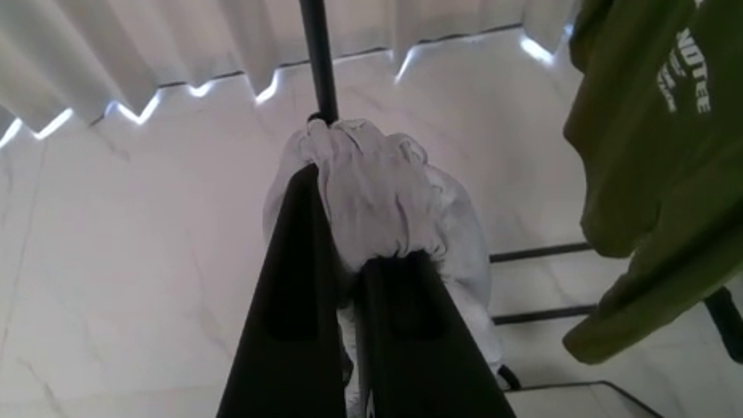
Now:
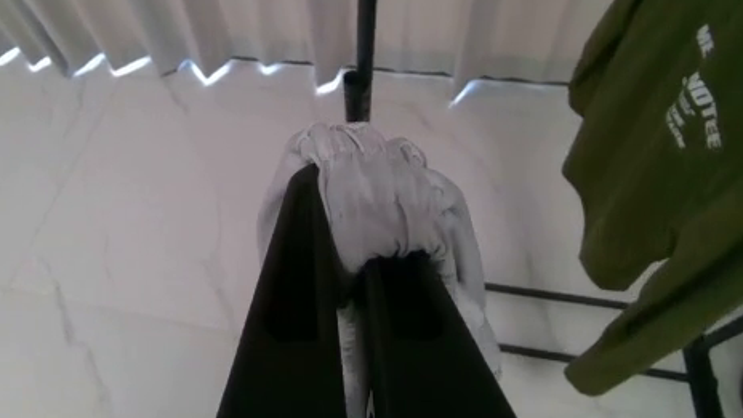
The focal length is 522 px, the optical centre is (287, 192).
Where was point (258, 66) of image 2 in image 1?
[188, 89]
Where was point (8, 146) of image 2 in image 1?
out of view
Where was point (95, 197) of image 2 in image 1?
[56, 277]
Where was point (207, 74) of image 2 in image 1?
[137, 111]
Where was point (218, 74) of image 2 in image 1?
[149, 108]
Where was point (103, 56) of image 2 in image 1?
[20, 122]
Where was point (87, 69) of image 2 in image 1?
[6, 140]
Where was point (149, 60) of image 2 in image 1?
[71, 112]
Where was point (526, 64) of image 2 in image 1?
[460, 19]
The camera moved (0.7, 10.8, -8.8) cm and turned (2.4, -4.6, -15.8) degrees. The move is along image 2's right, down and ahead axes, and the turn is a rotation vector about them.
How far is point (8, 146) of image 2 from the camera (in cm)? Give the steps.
Match in image 1: out of view, so can't triangulate
Estimated depth: about 164.1 cm
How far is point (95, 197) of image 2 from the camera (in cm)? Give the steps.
Match in image 1: (56, 277)
Lens distortion: small
Without the rotation = (56, 277) rotated by (-2.4, 4.6, 15.8) degrees = (86, 237)
Shift in y = 237 - 197 = 40 px
Pixels from centre = 237 - 192 = 45 px
Depth = (focal length * move down - pixels from centre * move ahead) / shift = (522 * 10.8 - 45 * (-8.8)) / 40 = (5637.6 - (-396)) / 40 = 6033.6 / 40 = 150.8 cm
